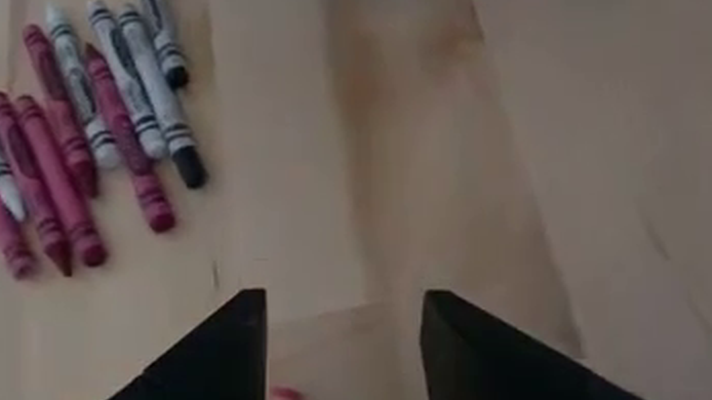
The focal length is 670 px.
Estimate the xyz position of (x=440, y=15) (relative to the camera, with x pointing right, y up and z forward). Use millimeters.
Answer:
(28, 62, 228)

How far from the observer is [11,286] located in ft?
0.727

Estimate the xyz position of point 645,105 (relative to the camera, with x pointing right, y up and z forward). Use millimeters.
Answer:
(82, 27, 198)

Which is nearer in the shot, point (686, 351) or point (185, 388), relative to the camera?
point (185, 388)

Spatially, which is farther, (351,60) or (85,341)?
(351,60)

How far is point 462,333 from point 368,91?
143 millimetres

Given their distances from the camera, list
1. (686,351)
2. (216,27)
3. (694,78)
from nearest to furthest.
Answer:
(686,351) < (694,78) < (216,27)

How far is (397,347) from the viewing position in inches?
7.27

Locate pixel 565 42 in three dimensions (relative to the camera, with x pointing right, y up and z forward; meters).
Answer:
(0.064, 0.049, 0.213)

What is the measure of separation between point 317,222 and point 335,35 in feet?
0.232

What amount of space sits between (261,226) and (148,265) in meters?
0.040

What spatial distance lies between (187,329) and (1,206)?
0.092 metres

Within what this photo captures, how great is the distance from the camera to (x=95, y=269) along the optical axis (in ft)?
0.710

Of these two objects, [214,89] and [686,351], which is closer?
[686,351]

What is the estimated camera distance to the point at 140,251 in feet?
0.707

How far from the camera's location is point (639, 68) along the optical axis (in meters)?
0.203

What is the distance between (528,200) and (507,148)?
18mm

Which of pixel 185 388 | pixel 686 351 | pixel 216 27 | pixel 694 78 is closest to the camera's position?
pixel 185 388

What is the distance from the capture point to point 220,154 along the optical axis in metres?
0.224

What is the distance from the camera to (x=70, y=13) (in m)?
0.271

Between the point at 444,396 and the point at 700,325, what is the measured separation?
0.341 feet

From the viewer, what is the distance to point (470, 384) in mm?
87

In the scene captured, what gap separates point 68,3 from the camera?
27.4 cm
